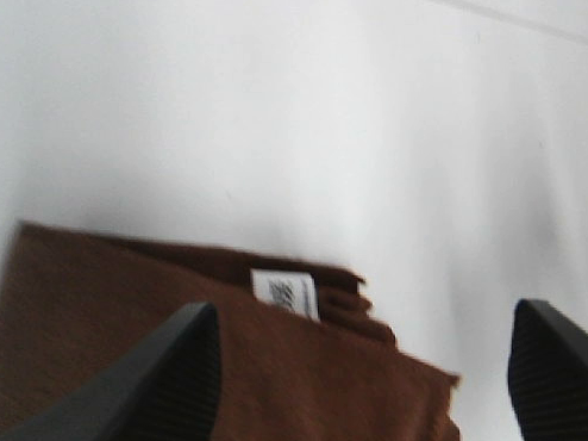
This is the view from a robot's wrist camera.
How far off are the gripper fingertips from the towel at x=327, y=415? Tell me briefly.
The towel at x=327, y=415 is located 11.9 cm from the end effector's fingertips.
